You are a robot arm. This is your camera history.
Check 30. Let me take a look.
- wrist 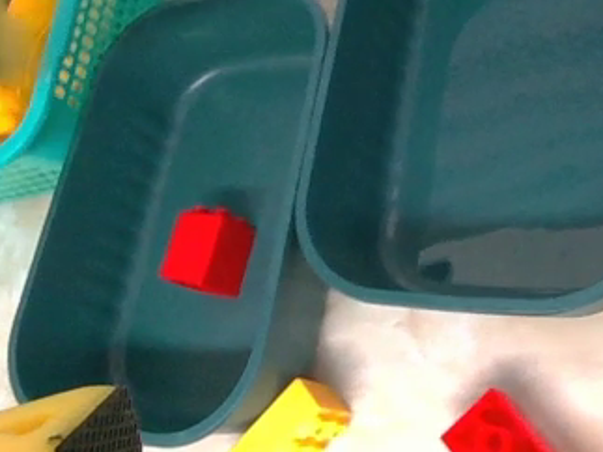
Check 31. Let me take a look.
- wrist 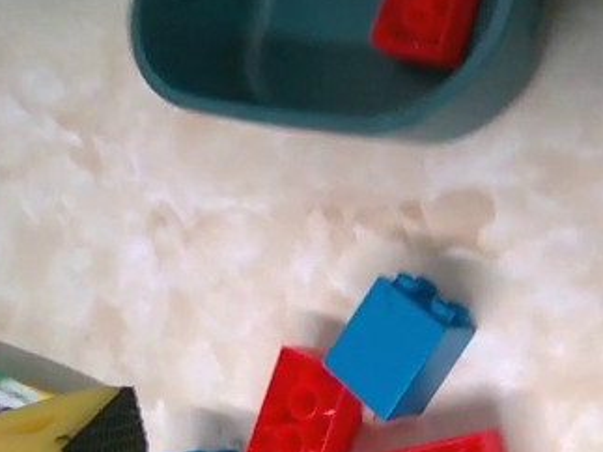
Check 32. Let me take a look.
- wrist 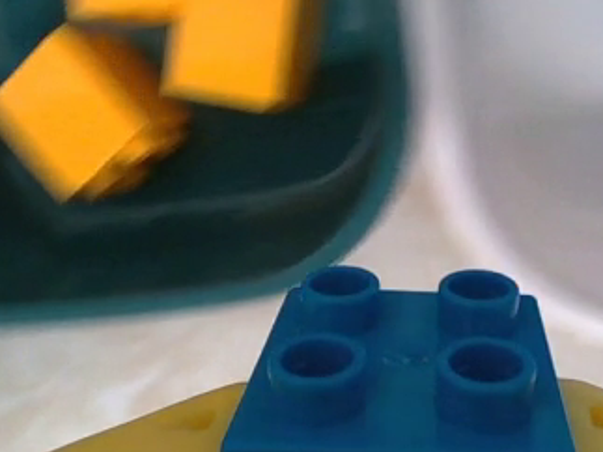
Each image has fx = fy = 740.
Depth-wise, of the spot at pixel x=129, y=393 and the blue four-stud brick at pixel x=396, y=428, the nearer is the blue four-stud brick at pixel x=396, y=428.
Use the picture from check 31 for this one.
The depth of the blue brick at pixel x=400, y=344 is 10.0 in.
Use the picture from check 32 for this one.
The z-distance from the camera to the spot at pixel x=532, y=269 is 8.8 in.
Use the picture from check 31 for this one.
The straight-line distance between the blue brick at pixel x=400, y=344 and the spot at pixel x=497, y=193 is 2.7 in.
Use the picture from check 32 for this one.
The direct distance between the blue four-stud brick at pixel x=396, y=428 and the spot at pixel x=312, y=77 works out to 6.9 in.
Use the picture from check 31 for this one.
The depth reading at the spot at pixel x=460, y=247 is 11.0 in.
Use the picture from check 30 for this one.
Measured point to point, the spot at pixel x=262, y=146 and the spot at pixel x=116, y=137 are 3.5 in apart.
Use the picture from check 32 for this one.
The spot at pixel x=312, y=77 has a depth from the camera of 8.9 in.
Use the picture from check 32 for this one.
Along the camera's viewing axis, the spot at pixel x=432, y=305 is 3.4 in out.
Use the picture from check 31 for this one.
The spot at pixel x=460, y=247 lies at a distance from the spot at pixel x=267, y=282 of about 3.5 in.
